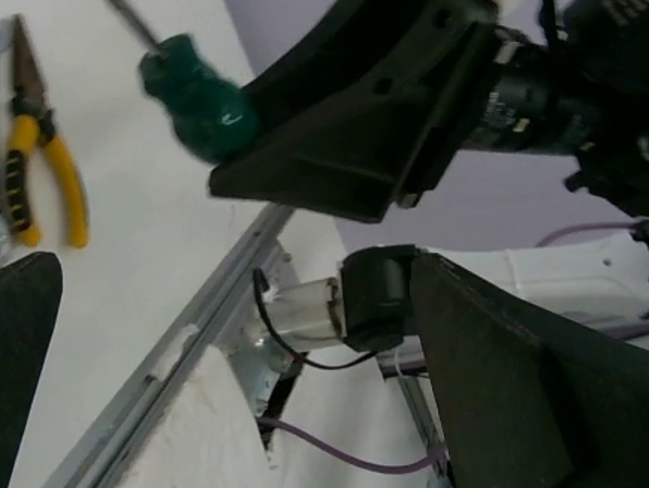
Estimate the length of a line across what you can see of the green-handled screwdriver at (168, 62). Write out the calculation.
Real size: about 2.5 cm
Endpoints: (143, 88), (191, 41)
Size in pixels = sqrt((191 - 143)^2 + (88 - 41)^2) = 67 px
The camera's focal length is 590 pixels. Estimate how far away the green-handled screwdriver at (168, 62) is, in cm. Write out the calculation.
Depth = focal length * real size / size in pixels = 590 * 2.5 / 67 = 22.0 cm
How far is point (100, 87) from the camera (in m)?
0.462
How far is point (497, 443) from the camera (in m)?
0.097
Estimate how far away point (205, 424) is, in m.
0.454
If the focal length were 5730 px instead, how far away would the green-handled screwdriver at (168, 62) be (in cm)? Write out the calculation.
Depth = focal length * real size / size in pixels = 5730 * 2.5 / 67 = 213.8 cm
